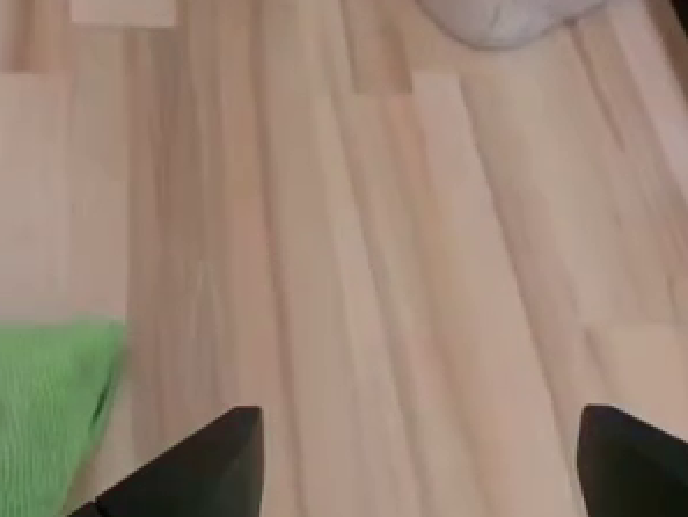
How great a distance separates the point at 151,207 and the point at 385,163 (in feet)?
0.31

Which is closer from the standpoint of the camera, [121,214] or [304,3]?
[121,214]

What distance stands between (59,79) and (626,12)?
273mm

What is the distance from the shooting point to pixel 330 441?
0.801 feet

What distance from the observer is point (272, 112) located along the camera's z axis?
304 millimetres

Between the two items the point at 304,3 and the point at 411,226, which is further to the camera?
the point at 304,3

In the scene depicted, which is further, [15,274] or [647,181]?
[647,181]

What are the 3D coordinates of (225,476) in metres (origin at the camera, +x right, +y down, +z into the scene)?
(-0.013, 0.024, 0.081)

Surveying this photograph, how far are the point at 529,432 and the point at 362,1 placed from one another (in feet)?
0.67

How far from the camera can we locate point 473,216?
30.1cm

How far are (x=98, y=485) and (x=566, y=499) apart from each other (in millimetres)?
153

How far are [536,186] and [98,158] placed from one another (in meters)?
0.17

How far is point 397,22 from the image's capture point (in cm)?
34.4

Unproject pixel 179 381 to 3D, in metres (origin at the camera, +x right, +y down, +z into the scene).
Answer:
(-0.053, 0.040, 0.243)

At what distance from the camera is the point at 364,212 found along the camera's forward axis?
0.954ft

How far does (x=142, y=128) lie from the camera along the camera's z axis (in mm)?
287

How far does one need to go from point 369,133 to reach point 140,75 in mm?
92

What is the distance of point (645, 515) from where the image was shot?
0.08 metres

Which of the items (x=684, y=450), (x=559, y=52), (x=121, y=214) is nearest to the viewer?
(x=684, y=450)

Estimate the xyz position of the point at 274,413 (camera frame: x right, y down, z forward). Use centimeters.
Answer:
(-2.3, 5.1, 24.4)

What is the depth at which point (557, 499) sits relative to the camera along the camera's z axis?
0.823 feet

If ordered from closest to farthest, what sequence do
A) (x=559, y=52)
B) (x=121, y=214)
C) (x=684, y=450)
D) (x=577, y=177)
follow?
(x=684, y=450) < (x=121, y=214) < (x=577, y=177) < (x=559, y=52)

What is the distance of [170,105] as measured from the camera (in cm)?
29.5
